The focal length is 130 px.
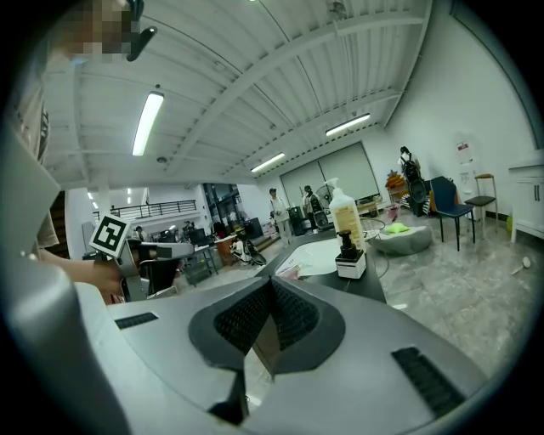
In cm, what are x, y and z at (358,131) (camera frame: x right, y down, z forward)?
(303.4, -299.9, 352.8)

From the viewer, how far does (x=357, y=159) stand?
150.80 inches

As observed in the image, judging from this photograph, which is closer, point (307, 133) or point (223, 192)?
point (307, 133)

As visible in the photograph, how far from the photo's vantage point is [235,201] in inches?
194.29

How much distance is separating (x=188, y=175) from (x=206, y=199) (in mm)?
1514

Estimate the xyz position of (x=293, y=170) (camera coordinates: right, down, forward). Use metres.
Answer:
(0.880, -1.870, 5.003)

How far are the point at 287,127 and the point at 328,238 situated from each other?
10.158 feet

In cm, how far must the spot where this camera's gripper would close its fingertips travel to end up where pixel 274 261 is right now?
66.1

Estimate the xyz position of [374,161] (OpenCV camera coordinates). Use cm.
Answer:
(347.6, -188.3, 348.3)

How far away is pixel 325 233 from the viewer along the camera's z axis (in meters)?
0.93

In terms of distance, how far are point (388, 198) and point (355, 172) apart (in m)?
1.42

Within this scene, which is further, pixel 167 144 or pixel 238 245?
pixel 238 245

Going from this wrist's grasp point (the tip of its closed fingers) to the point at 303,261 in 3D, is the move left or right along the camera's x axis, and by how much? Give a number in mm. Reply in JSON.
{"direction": "right", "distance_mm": 172}

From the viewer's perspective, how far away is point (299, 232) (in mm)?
4493

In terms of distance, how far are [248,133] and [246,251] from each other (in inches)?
109.90

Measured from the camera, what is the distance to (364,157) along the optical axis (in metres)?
3.69

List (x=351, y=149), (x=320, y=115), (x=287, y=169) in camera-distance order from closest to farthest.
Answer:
(x=320, y=115) < (x=351, y=149) < (x=287, y=169)

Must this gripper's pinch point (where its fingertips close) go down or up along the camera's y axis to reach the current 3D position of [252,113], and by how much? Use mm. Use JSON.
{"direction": "up", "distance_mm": 2012}

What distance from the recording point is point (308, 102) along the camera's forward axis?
6.735 feet

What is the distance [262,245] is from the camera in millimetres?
4015

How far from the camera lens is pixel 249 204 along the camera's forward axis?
17.100 ft

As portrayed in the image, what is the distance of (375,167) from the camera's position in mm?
3520

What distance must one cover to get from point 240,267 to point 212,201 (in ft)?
9.45

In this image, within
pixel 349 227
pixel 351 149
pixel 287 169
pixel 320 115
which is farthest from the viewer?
pixel 287 169

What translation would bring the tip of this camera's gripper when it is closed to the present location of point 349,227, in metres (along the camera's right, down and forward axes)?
(0.294, -0.013, 0.324)

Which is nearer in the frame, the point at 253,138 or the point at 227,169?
the point at 253,138

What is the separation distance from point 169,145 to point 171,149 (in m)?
0.15
